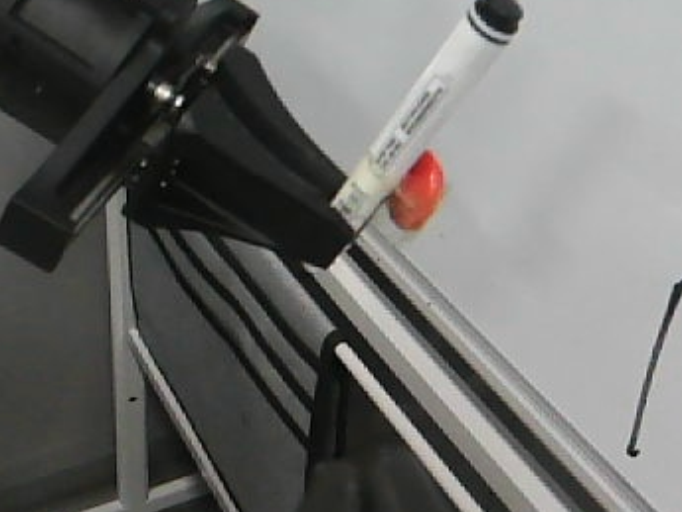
Which one is more in the foreground, the spot at [497, 143] or the spot at [182, 499]? spot at [497, 143]
Compared with the spot at [457, 471], is the spot at [145, 463] farther from the camera? yes
How far off is the spot at [60, 463] from whoever took this picture? (in feet) 4.2
Find the depth of the spot at [522, 477]. (in feet) 1.5
What depth does the camera see the spot at [36, 493] at? (in feet) 4.2
